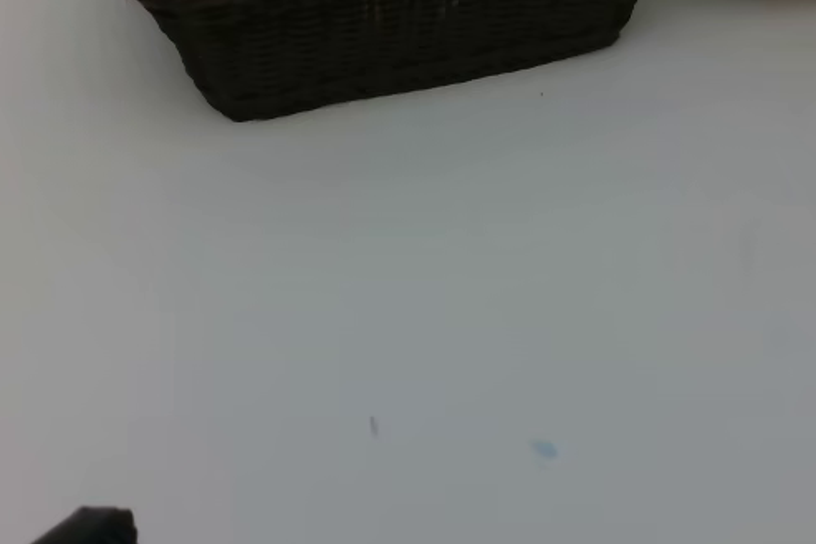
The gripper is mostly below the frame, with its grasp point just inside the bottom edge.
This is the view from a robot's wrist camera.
1. Identify whether the dark basket @ <398, 28> is left or right of the gripper in the image.
left
2. What distance separates the dark basket @ <398, 28> from the camera in millimetres? No need to be exact. Just the number.
467
3. Up or down, and how much, to bring the fingers in line with the dark basket @ <398, 28> in the wrist camera picture in millimetres? No need to be exact. Just the number. Count down as positive.
-4
